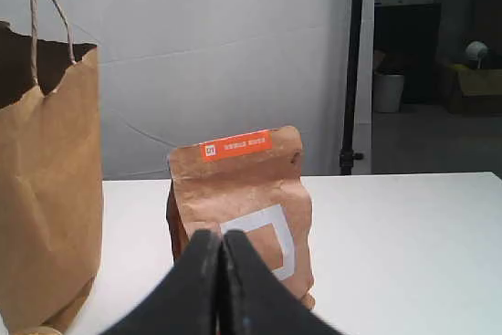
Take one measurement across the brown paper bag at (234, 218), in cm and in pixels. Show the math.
Real size ≈ 13.1 cm
Endpoints: (168, 220), (310, 216)
Size in the image = √((310 - 168)² + (220 - 216)²) = 142 px
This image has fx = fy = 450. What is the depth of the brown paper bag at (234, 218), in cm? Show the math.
Depth = focal length · real size / size in the image = 450 · 13.1 / 142 = 41.5 cm
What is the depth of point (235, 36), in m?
0.88
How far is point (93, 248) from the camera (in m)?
0.41
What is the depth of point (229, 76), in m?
0.90
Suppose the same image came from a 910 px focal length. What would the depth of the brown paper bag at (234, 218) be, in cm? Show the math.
Depth = focal length · real size / size in the image = 910 · 13.1 / 142 = 84.0 cm
